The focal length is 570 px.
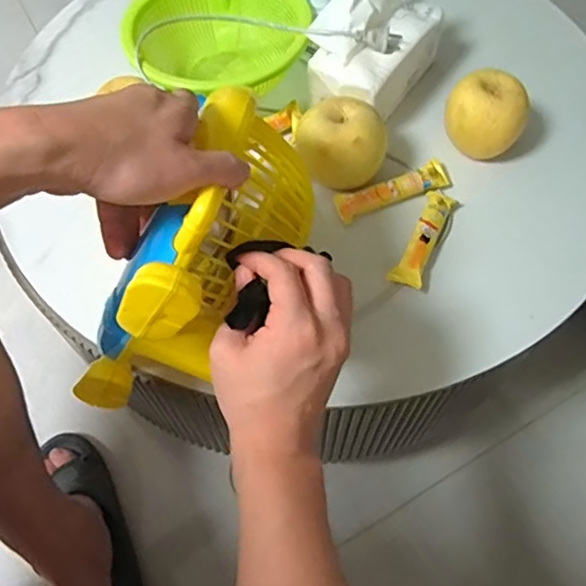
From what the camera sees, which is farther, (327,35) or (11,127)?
(327,35)

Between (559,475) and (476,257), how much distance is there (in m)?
0.411

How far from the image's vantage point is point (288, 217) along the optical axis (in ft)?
1.500

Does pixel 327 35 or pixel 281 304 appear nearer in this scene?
pixel 281 304

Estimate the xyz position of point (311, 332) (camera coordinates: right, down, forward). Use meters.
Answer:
(0.011, 0.024, 0.354)

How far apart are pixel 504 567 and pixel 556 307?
389 millimetres

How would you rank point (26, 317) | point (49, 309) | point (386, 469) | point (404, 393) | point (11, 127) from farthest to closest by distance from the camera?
point (26, 317)
point (386, 469)
point (49, 309)
point (404, 393)
point (11, 127)

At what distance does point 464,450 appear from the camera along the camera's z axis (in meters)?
0.837

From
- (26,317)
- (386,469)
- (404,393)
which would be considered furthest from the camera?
(26,317)

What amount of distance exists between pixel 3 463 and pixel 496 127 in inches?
24.32

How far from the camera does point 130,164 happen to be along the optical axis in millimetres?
314

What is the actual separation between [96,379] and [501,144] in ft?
1.611

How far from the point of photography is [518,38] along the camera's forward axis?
78.1 cm

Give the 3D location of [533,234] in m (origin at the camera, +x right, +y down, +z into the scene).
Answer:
(0.266, -0.065, 0.636)

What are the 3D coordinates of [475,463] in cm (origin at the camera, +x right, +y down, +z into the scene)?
(26.3, 24.5, 82.7)

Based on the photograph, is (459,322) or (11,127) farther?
(459,322)

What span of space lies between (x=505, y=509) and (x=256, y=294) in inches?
23.11

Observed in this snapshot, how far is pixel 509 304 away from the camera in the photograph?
58.9cm

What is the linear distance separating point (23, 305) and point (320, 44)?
64.9 centimetres

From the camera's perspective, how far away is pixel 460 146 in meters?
0.652

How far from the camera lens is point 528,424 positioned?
2.835ft

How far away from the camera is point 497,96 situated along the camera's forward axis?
24.09 inches

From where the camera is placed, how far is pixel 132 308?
1.173 feet
